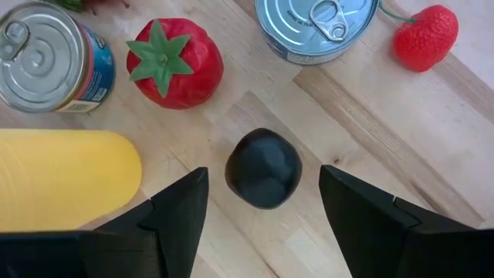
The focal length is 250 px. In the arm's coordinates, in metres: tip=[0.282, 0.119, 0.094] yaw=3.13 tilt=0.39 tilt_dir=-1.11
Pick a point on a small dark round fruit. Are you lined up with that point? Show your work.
Small dark round fruit: at (263, 167)
Where the gripper would land: (277, 164)
Gap right in the picture ~ -0.009 m
Gap up in the picture ~ -0.002 m
Picture right, in the arm's axes = (cos(yaw), sin(yaw)) = (cos(3.13), sin(3.13)) = (-1.000, 0.012)
Picture up, in the arm's axes = (-sin(yaw), cos(yaw)) = (-0.012, -1.000)
Move = gap right * picture right + gap up * picture up = -0.009 * (-1.000, 0.012) + (-0.002) * (-0.012, -1.000) = (0.009, 0.002) m
Goal = tip + move = (0.282, 0.119) + (0.009, 0.002) = (0.291, 0.121) m
Length of the move = sqrt(0.009**2 + 0.002**2) = 0.009 m
Lined up (within 0.02 m)? 0.009 < 0.02, so yes
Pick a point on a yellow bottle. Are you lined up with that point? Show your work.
Yellow bottle: at (65, 174)
Where the gripper would land: (277, 164)
Gap right in the picture ~ -0.119 m
Gap up in the picture ~ -0.003 m
Picture right, in the arm's axes = (cos(yaw), sin(yaw)) = (cos(3.13), sin(3.13)) = (-1.000, 0.012)
Picture up, in the arm's axes = (-sin(yaw), cos(yaw)) = (-0.012, -1.000)
Move = gap right * picture right + gap up * picture up = -0.119 * (-1.000, 0.012) + (-0.003) * (-0.012, -1.000) = (0.119, 0.002) m
Goal = tip + move = (0.282, 0.119) + (0.119, 0.002) = (0.401, 0.121) m
Length of the move = sqrt(0.119**2 + 0.002**2) = 0.119 m
Lined up (within 0.02 m)? 0.119 >= 0.02, so no
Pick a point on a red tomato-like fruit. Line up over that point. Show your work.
Red tomato-like fruit: at (174, 62)
Where the gripper would land: (277, 164)
Gap right in the picture ~ -0.065 m
Gap up in the picture ~ 0.065 m
Picture right, in the arm's axes = (cos(yaw), sin(yaw)) = (cos(3.13), sin(3.13)) = (-1.000, 0.012)
Picture up, in the arm's axes = (-sin(yaw), cos(yaw)) = (-0.012, -1.000)
Move = gap right * picture right + gap up * picture up = -0.065 * (-1.000, 0.012) + 0.065 * (-0.012, -1.000) = (0.064, -0.066) m
Goal = tip + move = (0.282, 0.119) + (0.064, -0.066) = (0.346, 0.053) m
Length of the move = sqrt(0.064**2 + (-0.066)**2) = 0.092 m
Already lined up (within 0.02 m)? 0.092 >= 0.02, so no
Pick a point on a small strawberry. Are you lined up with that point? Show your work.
Small strawberry: at (426, 38)
Where the gripper would land: (277, 164)
Gap right in the picture ~ 0.098 m
Gap up in the picture ~ 0.084 m
Picture right, in the arm's axes = (cos(yaw), sin(yaw)) = (cos(3.13), sin(3.13)) = (-1.000, 0.012)
Picture up, in the arm's axes = (-sin(yaw), cos(yaw)) = (-0.012, -1.000)
Move = gap right * picture right + gap up * picture up = 0.098 * (-1.000, 0.012) + 0.084 * (-0.012, -1.000) = (-0.099, -0.083) m
Goal = tip + move = (0.282, 0.119) + (-0.099, -0.083) = (0.183, 0.036) m
Length of the move = sqrt((-0.099)**2 + (-0.083)**2) = 0.129 m
Lined up (within 0.02 m)? 0.129 >= 0.02, so no
